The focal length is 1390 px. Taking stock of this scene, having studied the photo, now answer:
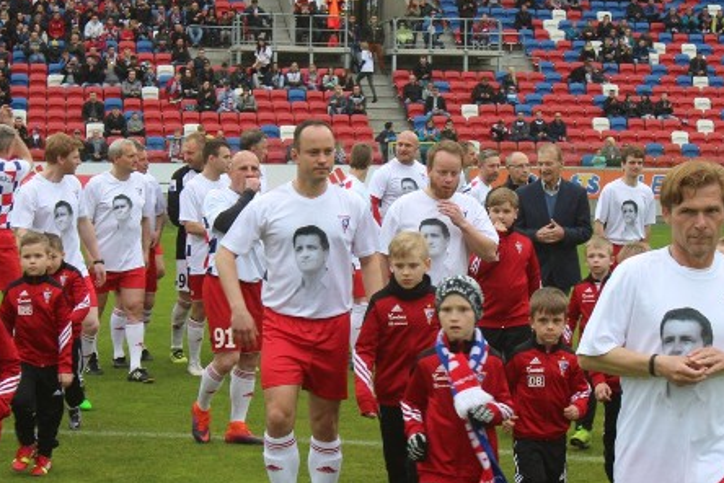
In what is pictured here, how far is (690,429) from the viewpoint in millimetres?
4939

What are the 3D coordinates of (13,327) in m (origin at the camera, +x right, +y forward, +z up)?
(-2.25, 9.05, -0.55)

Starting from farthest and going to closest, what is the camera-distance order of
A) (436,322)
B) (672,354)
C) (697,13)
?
(697,13) → (436,322) → (672,354)

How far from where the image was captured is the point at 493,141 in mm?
33465

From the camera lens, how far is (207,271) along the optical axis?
36.2 feet

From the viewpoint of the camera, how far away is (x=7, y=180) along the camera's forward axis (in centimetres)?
1163

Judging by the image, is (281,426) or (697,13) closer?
(281,426)

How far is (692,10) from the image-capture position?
4300 centimetres

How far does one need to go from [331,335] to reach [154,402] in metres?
4.64

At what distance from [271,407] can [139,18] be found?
107 ft

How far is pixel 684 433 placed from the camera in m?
4.94

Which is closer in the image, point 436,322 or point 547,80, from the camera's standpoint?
point 436,322

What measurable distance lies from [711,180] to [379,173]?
7132 millimetres

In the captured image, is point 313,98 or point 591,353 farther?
point 313,98

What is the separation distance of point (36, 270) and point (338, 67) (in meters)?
30.4

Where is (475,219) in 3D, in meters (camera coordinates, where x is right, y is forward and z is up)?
(0.68, 8.30, 0.13)

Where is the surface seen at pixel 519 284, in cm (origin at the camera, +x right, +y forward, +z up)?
(102, 902, -28)

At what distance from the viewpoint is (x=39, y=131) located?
31.7 metres

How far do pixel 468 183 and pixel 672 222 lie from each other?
885 centimetres

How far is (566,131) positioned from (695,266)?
2977 centimetres

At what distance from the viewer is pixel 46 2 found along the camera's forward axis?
38.1 meters

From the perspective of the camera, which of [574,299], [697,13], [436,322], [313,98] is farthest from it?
[697,13]

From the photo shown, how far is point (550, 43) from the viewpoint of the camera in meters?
40.9
